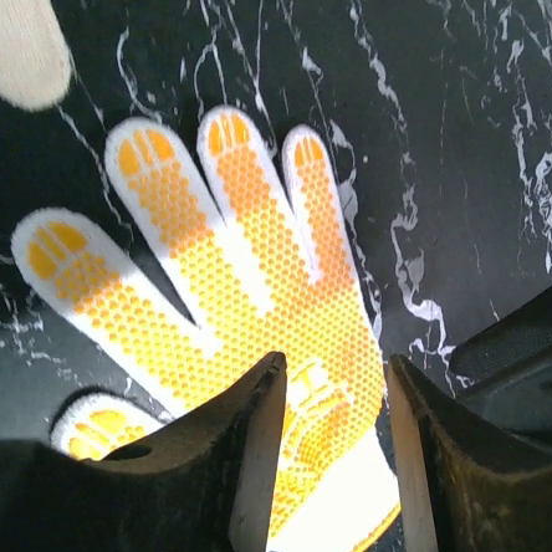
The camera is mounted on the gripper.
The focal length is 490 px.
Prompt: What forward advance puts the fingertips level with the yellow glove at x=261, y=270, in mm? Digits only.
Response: 61

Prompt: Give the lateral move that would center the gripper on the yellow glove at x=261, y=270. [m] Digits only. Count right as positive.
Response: -0.032

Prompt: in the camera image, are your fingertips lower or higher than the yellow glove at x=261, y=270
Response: lower

